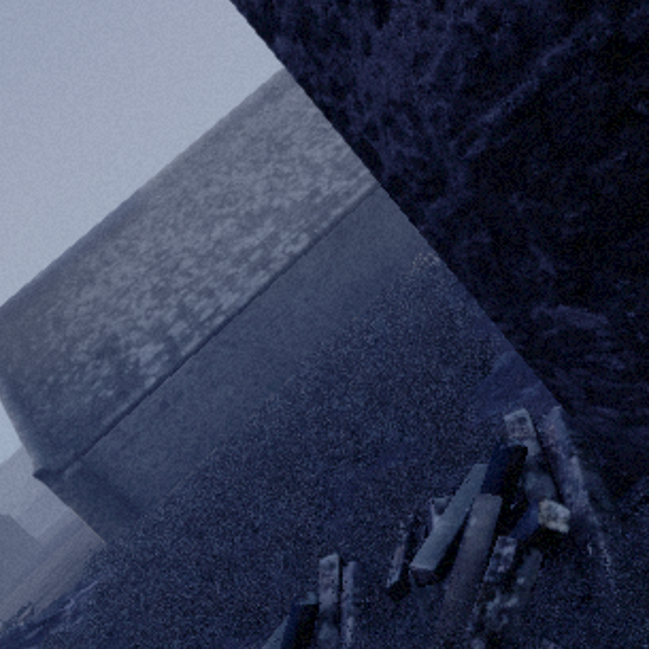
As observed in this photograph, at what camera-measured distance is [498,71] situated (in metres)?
2.67

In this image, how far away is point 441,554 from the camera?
14.6ft

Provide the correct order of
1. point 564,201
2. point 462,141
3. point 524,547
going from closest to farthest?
1. point 564,201
2. point 462,141
3. point 524,547

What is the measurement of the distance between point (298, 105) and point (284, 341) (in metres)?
10.8

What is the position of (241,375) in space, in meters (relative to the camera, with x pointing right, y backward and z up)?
(-2.76, -22.94, -1.83)

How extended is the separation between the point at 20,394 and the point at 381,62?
942 inches

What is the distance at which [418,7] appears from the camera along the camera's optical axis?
2803mm

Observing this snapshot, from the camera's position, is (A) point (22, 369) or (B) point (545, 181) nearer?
(B) point (545, 181)

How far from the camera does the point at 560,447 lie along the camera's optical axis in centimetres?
449

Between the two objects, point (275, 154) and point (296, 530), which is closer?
point (296, 530)

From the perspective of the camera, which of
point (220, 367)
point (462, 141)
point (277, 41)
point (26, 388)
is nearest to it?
point (462, 141)

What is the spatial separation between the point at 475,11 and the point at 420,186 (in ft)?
4.36

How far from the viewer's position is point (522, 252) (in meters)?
3.44

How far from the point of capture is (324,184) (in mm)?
25029

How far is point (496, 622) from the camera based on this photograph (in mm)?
3430

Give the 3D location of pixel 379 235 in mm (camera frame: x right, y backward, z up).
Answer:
(1962, -24182, 2957)

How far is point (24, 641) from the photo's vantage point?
48.9 ft

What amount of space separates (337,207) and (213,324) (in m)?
5.85

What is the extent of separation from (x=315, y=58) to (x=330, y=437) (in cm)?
630

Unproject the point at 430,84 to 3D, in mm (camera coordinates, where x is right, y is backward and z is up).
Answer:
(466, -3086, 1015)

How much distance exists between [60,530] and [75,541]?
728 inches

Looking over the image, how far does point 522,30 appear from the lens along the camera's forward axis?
2429 millimetres

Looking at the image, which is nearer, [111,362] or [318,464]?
[318,464]
